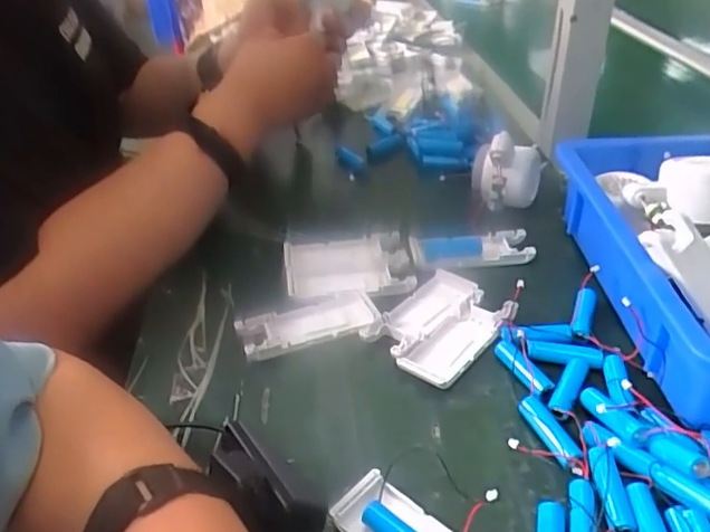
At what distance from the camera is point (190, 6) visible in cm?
180.9

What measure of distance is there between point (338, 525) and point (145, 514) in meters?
0.116

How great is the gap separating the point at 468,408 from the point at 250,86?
45.2 cm

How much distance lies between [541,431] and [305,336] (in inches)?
7.18

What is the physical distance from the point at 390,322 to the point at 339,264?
0.306 ft

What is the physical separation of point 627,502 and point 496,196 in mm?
288

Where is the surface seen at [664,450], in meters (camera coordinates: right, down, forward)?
(0.177, 0.105, 0.354)

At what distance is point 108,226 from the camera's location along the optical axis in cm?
49.7

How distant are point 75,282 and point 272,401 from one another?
0.657ft

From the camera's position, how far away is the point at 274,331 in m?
0.470

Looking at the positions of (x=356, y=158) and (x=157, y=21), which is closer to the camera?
(x=356, y=158)

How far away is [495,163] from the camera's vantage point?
1.873 feet

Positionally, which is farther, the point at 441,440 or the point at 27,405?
the point at 441,440

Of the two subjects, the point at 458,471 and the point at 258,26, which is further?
the point at 258,26

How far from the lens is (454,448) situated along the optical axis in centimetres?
38.5

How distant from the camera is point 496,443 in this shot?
0.385 m

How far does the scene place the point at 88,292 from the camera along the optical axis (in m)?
0.501

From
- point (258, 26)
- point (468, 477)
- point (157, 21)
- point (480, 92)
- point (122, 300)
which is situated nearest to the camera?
point (468, 477)

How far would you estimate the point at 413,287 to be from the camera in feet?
1.649

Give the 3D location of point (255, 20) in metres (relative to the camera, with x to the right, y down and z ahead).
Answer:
(-0.106, -0.260, 0.659)

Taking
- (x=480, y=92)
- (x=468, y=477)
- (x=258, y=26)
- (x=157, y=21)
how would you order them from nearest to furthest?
1. (x=468, y=477)
2. (x=258, y=26)
3. (x=480, y=92)
4. (x=157, y=21)

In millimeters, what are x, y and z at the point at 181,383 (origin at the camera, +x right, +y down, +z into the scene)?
(-122, 83, 435)

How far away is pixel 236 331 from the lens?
469mm
